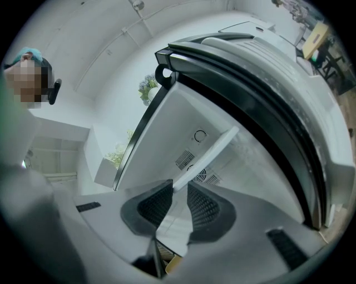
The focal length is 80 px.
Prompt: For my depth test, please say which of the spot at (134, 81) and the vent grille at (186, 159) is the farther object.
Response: The spot at (134, 81).

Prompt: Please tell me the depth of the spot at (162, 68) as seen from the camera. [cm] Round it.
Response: Roughly 10 cm.

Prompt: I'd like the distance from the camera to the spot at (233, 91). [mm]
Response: Roughly 61 mm.

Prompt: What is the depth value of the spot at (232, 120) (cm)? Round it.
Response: Roughly 9 cm.

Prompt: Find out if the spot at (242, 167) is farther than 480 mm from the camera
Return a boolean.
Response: False

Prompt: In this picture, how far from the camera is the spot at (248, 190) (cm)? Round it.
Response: Roughly 25 cm.

